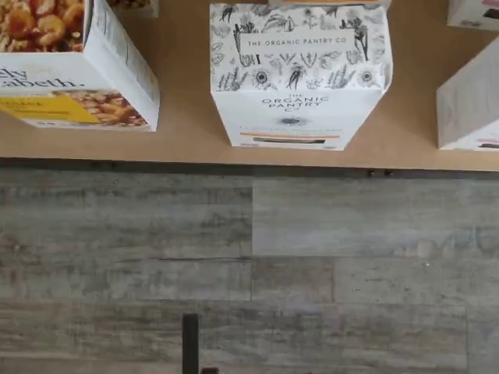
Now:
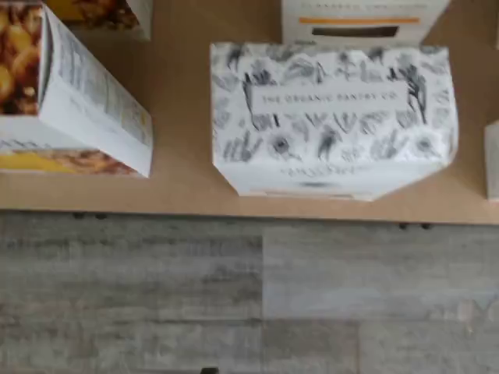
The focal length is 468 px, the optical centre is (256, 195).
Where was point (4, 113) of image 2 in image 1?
[57, 50]
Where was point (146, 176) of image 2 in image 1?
[154, 130]
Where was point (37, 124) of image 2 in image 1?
[81, 60]
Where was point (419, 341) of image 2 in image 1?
[384, 274]
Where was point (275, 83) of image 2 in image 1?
[257, 31]
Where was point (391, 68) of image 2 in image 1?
[342, 19]
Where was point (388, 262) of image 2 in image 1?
[359, 208]
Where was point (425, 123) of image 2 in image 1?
[367, 60]
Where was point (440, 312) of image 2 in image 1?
[402, 250]
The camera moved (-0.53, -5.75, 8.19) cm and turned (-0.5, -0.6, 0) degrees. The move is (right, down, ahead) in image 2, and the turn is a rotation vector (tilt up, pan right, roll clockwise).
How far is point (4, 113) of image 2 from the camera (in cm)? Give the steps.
In image 1: (57, 50)
Lens distortion: small
With the camera's turn undone = (57, 50) rotated by (0.5, 0.6, 0) degrees = (62, 46)
Shift in y = 46 - 113 = -67 px
Pixels from centre = 46 - 195 = -149 px
Depth = (focal length · move down - pixels from centre · move ahead) / shift = (468 · (-5.75) - (-149) · 8.19) / (-67) = (-2691 - (-1220.31)) / (-67) = -1470.69 / (-67) = 22.0 cm
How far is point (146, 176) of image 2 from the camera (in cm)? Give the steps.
In image 1: (154, 130)
Lens distortion: small
With the camera's turn undone = (154, 130) rotated by (0.5, 0.6, 0) degrees = (159, 126)
Shift in y = 126 - 176 = -50 px
Pixels from centre = 126 - 195 = -69 px
Depth = (focal length · move down - pixels from centre · move ahead) / shift = (468 · (-5.75) - (-69) · 8.19) / (-50) = (-2691 - (-565.11)) / (-50) = -2125.89 / (-50) = 42.5 cm
